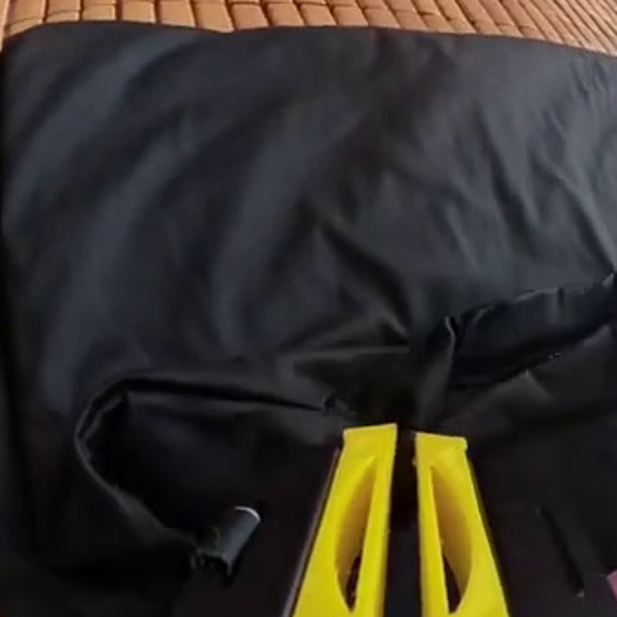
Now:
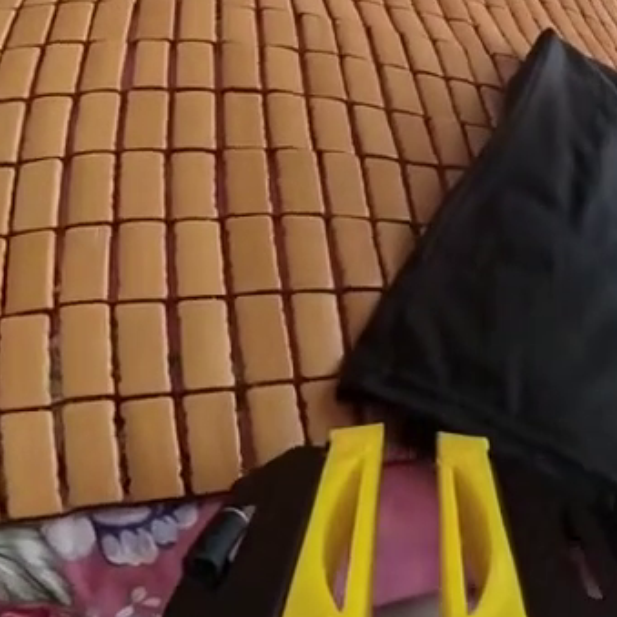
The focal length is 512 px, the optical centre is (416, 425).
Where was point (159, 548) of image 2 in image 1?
out of view
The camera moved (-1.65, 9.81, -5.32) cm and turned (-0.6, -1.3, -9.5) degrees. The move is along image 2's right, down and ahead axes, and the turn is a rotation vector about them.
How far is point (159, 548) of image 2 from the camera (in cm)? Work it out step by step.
Same point in image 1: out of view, so can't triangulate
Estimated depth ≈ 23.0 cm
